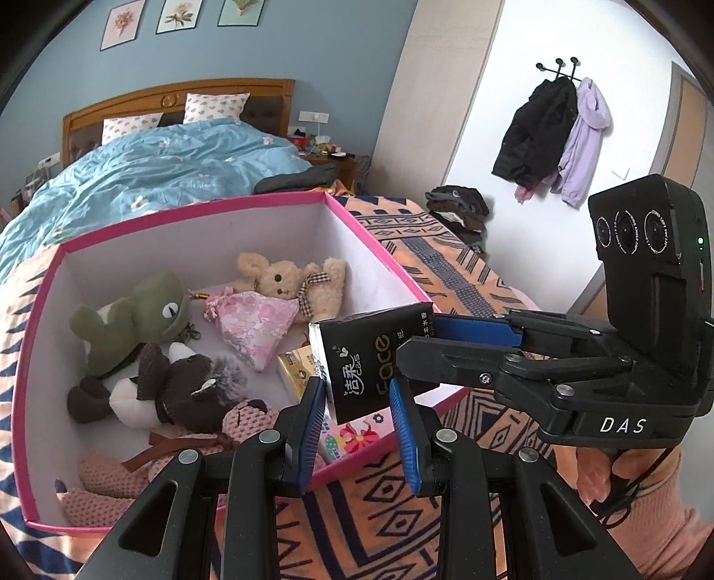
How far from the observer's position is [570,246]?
41.52 inches

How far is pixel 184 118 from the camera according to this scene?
1.121 meters

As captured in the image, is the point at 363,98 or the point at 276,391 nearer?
the point at 276,391

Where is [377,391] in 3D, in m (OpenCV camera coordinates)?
(0.009, 0.035, 0.121)

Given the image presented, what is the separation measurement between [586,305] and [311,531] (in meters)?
1.505

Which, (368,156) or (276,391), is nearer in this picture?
(276,391)

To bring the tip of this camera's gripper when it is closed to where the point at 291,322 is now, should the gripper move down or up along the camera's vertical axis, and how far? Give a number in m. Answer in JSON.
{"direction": "up", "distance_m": 0.028}

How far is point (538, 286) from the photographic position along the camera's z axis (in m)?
1.284

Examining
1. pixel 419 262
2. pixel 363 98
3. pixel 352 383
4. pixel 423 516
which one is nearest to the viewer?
pixel 352 383

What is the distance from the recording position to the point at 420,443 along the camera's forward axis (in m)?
0.075

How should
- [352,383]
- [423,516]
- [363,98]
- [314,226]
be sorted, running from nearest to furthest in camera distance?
[352,383]
[423,516]
[314,226]
[363,98]

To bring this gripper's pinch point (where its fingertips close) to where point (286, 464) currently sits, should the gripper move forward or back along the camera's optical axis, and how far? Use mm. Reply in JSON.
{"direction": "back", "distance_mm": 62}

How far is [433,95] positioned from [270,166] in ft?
4.595

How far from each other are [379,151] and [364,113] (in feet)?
1.251

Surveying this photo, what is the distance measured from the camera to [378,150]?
2109 millimetres

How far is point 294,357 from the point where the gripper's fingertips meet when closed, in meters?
0.100

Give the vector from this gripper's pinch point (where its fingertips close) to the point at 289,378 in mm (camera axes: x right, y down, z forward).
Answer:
(-54, 15, 76)

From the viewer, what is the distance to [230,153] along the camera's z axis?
3.643 feet

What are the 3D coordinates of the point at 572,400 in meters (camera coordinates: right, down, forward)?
(0.064, 0.026, 0.061)

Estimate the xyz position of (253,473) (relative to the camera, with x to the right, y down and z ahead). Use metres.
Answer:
(-0.028, 0.042, 0.060)

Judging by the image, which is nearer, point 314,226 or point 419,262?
point 314,226

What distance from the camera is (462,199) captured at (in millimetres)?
1365

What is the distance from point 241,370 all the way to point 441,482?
0.504 feet

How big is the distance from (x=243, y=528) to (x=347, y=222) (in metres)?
0.245

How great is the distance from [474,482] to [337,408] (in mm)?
69

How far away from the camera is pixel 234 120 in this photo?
123.5 cm

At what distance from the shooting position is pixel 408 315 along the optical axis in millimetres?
130
